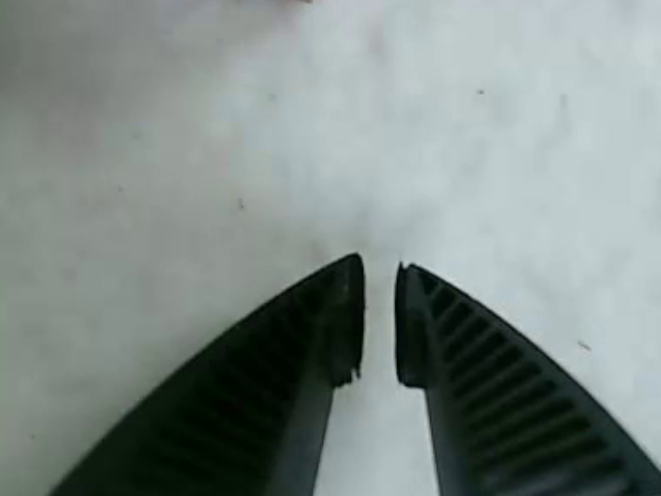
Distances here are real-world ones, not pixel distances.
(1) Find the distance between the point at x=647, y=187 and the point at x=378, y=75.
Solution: 6.5 cm
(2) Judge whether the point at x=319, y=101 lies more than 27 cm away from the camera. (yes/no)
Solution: no
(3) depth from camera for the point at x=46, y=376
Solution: 16.0 cm
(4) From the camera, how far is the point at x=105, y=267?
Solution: 15.8 cm
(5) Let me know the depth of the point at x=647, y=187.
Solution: 16.8 cm
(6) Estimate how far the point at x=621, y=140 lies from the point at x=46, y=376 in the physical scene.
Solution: 12.8 cm
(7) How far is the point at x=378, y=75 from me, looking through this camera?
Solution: 16.6 cm
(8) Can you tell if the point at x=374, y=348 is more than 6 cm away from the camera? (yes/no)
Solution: yes
